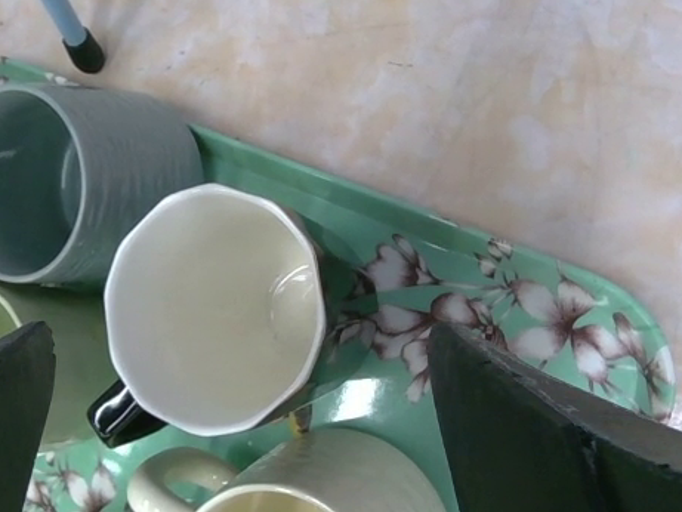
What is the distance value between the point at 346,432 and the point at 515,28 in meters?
0.203

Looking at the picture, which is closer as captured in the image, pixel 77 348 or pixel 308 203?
pixel 77 348

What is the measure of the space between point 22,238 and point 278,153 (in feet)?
0.458

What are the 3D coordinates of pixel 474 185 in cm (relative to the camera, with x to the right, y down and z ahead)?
(6.0, -3.3, 30.6)

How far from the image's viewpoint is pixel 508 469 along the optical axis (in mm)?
111

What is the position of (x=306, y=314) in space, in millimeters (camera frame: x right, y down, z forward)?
(-17, 28, 313)

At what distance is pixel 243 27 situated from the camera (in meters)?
0.350

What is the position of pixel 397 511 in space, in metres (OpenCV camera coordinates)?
(0.020, 0.096, 0.247)

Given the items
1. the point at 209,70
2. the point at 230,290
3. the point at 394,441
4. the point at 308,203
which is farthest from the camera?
the point at 209,70

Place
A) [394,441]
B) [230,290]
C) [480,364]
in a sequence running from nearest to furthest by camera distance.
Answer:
[480,364], [230,290], [394,441]

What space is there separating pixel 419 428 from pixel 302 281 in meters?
0.086

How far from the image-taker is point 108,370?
0.308 metres

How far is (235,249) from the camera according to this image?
0.260 meters

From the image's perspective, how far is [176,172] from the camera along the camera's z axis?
303 millimetres

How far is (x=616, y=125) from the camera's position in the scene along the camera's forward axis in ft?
0.954

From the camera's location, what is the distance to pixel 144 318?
229 mm

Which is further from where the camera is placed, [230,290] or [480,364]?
[230,290]

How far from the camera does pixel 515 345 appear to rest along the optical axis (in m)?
0.291

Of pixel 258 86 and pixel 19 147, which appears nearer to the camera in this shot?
pixel 19 147

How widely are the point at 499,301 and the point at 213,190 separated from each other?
0.145 metres

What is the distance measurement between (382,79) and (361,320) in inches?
4.73

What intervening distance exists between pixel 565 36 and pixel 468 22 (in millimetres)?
44

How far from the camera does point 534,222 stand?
0.974 ft
